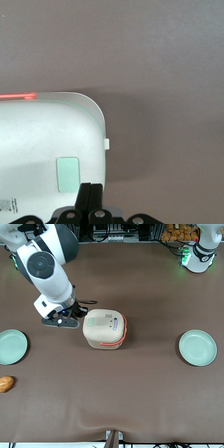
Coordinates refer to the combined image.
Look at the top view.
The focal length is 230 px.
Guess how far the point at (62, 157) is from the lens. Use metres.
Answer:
about 0.271 metres
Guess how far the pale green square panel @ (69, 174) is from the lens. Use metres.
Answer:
about 0.275 metres
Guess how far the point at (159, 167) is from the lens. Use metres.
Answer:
about 0.454 metres
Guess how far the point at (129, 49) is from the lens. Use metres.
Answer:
about 0.413 metres
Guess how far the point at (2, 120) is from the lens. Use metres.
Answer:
about 0.260 metres
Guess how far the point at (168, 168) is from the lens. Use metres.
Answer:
about 0.454 metres
